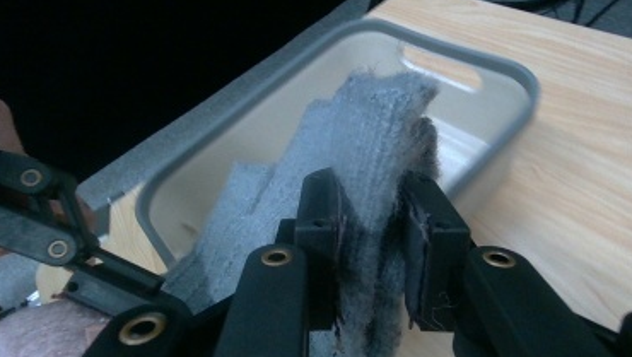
Of the two, the point at (130, 132) and the tray located at (514, 74), which is closest to the camera? Answer in JSON.
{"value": "tray located at (514, 74)"}

Of the two, the point at (38, 58) and the point at (270, 127), which is closest to the camera? Answer in JSON.
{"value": "point at (270, 127)"}

Of the two, the point at (458, 130) and the point at (175, 60), which is closest to the camera? Answer in JSON.
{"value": "point at (458, 130)"}

